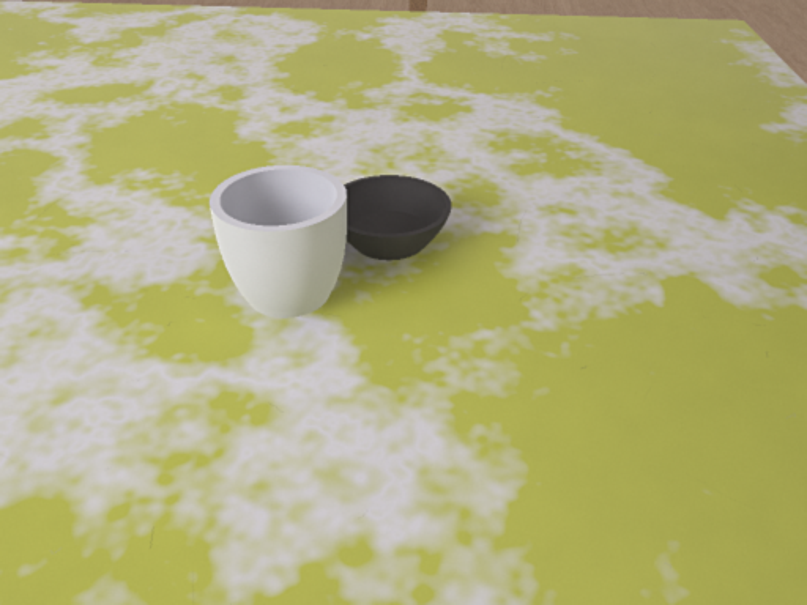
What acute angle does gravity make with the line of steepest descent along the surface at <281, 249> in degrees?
2

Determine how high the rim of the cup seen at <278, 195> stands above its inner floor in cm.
4.7

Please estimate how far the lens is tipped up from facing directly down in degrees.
53

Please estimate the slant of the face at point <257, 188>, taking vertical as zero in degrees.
1

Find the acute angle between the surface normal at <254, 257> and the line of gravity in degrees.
87

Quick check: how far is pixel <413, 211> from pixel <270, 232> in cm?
11.6

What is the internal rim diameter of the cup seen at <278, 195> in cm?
4.9

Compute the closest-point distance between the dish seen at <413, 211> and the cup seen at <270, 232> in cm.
0.8

